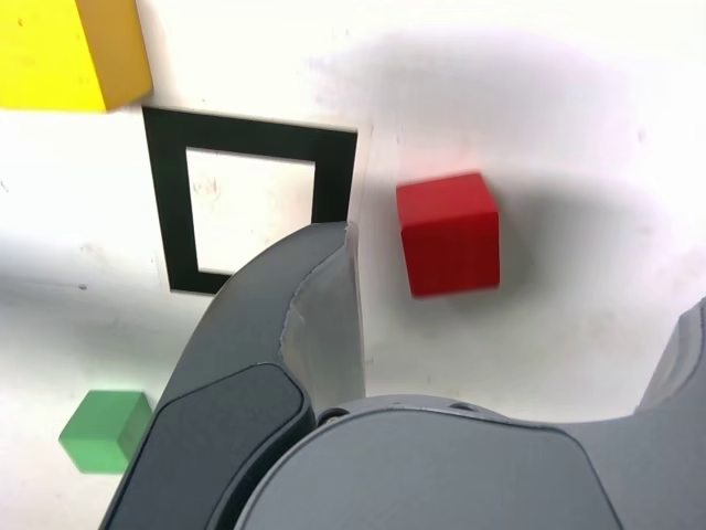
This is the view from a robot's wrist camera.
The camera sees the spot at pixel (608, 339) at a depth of 25.8 cm.
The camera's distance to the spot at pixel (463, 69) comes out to 17.7 cm.
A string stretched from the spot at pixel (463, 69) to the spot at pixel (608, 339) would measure 18.5 cm.
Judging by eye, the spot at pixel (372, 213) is 21.6 cm from the camera.
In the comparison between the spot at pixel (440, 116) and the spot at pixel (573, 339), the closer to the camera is the spot at pixel (440, 116).
